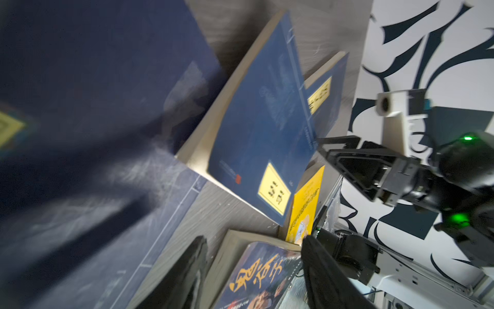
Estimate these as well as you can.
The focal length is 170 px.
Question: Which side of the outermost navy book @ 114,77, right or left from the camera's view, is nearer to the yellow cartoon book @ 294,231 for a hand to reach in?
Answer: right

Question: Which way should a virtual pan shift the view, left or right, so that the outermost navy book @ 114,77 drifts toward the centre?
Answer: left

Question: If this photo were turned upside down, which would then appear lower in it: the yellow title label @ 273,192 or the outermost navy book @ 114,77?
Answer: the outermost navy book

Question: With only the camera's flash as light, would the yellow cartoon book @ 294,231 receive less flash light than the outermost navy book @ 114,77?
Answer: yes

